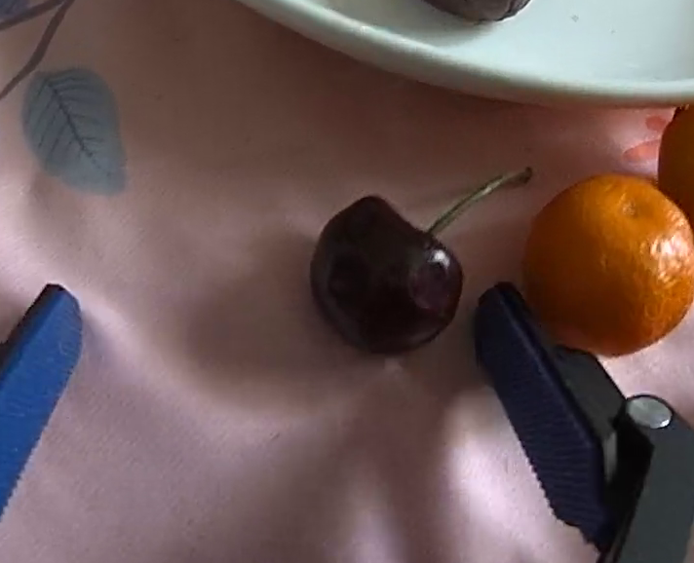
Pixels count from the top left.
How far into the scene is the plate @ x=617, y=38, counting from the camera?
The camera is 14.8 cm from the plate @ x=617, y=38.
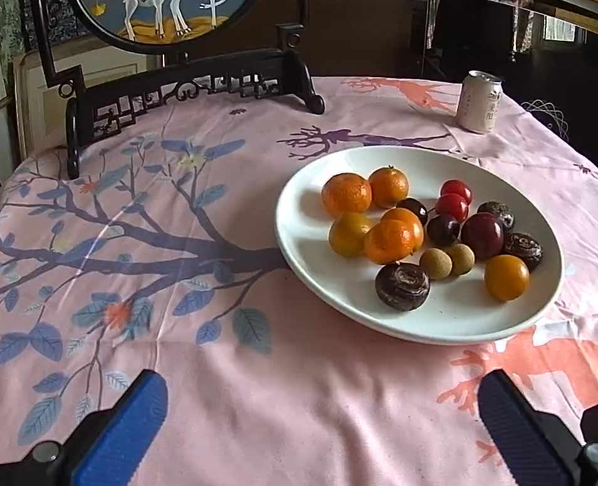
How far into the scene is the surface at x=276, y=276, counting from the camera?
The camera is 30.9 cm from the surface at x=276, y=276.
